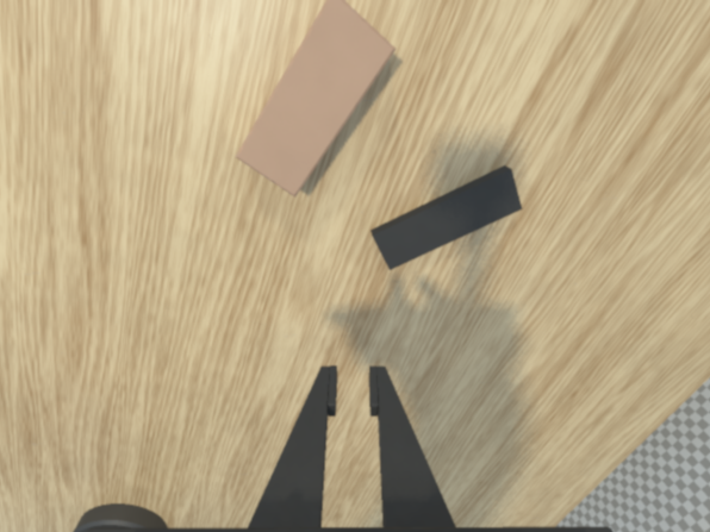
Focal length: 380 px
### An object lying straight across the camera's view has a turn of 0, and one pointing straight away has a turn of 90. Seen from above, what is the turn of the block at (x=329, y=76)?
53 degrees

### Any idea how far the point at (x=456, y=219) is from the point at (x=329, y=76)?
5 inches

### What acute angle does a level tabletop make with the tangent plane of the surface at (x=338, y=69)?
0 degrees

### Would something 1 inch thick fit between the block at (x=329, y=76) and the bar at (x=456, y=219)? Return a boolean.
true

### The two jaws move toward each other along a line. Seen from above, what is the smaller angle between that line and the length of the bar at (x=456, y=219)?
27 degrees

